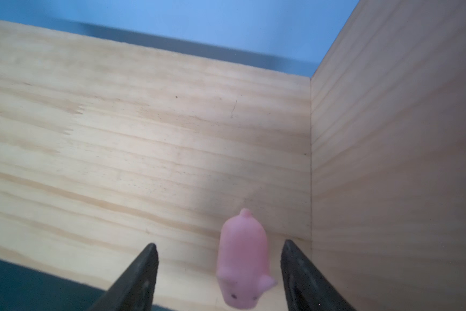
the pink pig at (243, 257) - width: 3 cm.
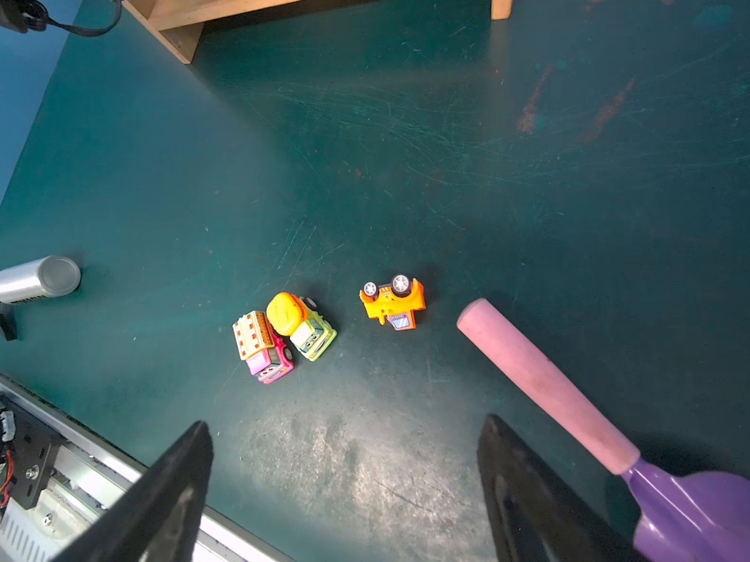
the pink handle at (545, 381) - width: 2 cm.
